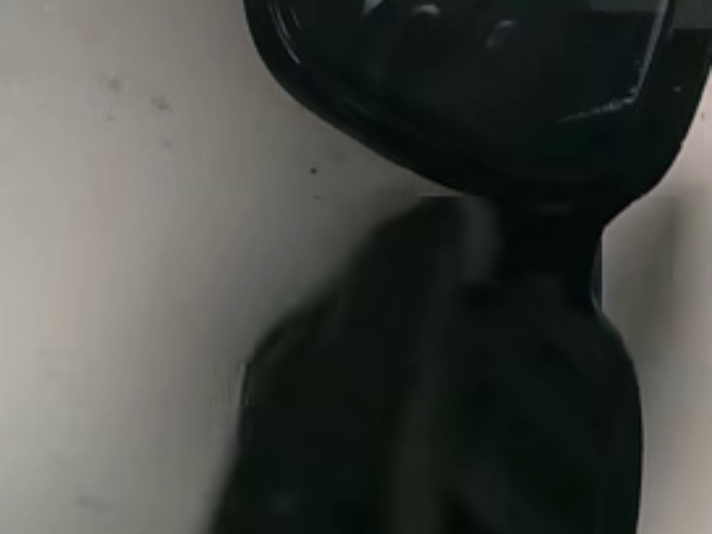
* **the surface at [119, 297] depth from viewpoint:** 13.6 cm
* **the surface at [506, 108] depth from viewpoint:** 11.7 cm
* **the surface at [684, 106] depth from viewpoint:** 11.6 cm
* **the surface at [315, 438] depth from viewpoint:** 8.8 cm
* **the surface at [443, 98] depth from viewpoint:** 11.8 cm
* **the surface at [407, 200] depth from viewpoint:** 12.7 cm
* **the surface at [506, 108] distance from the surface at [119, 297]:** 5.5 cm
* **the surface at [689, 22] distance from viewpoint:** 11.2 cm
